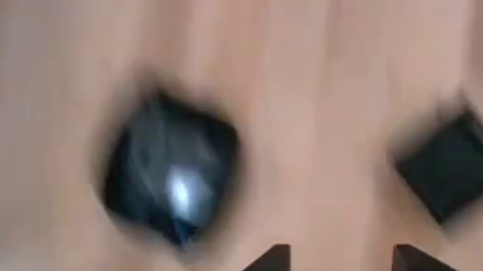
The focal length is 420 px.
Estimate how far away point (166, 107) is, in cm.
26.0
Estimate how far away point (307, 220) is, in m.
0.27
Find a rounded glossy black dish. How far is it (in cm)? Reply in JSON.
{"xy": [169, 172], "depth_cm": 25.0}
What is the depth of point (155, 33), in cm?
27.3
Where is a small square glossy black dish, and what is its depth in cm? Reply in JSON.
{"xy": [454, 167], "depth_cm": 26.5}
